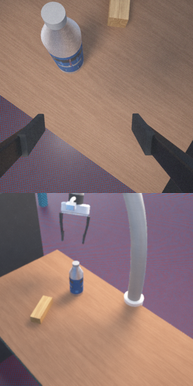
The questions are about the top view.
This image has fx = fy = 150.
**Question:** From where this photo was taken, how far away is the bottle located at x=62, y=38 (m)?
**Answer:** 0.214

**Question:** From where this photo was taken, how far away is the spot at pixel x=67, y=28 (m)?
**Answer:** 0.210

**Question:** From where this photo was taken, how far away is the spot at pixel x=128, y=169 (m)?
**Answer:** 0.336

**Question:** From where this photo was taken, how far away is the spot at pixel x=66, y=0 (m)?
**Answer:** 0.375

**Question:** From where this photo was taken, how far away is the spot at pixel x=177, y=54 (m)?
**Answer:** 0.372

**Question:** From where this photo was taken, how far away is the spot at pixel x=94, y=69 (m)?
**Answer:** 0.358

